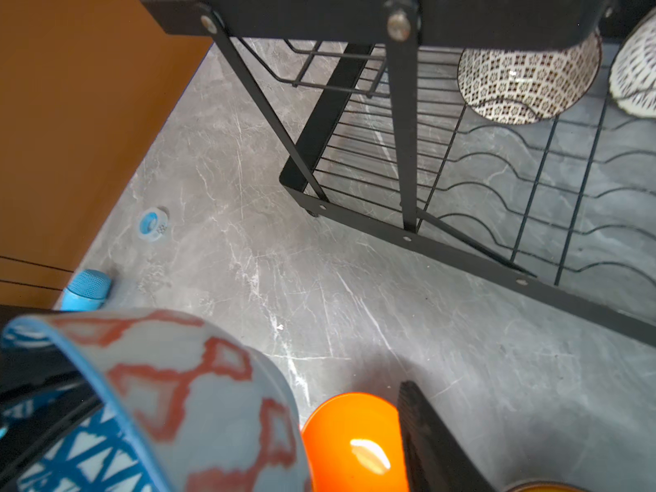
The estimated depth of point (x=645, y=425) from the camera is 21.4 centimeters.
The distance of point (x=645, y=425) from point (x=358, y=311) is about 24.5 centimeters.
Straight-line distance, point (x=471, y=161) to point (x=77, y=468): 37.2 centimeters.
